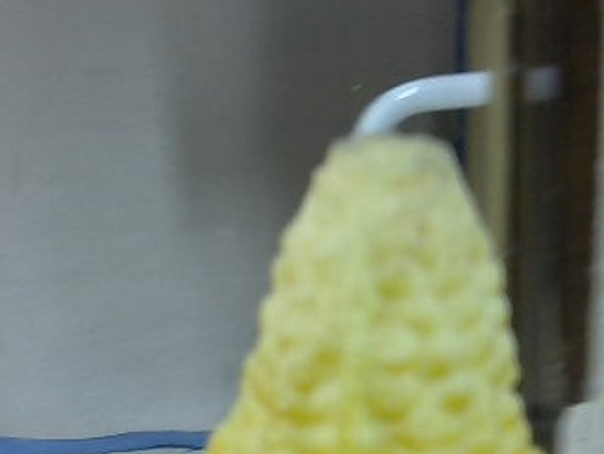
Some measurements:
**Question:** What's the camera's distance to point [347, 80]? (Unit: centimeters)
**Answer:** Close to 36.4 centimeters.

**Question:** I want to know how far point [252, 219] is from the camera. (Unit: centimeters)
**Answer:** 36.8 centimeters from the camera.

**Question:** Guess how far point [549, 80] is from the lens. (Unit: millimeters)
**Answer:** It's roughly 222 millimeters from the lens.

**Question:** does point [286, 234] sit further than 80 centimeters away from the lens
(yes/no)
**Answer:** No

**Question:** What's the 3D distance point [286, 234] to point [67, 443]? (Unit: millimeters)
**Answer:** Around 135 millimeters.

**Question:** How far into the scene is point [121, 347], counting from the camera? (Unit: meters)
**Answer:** Its depth is about 0.370 meters.

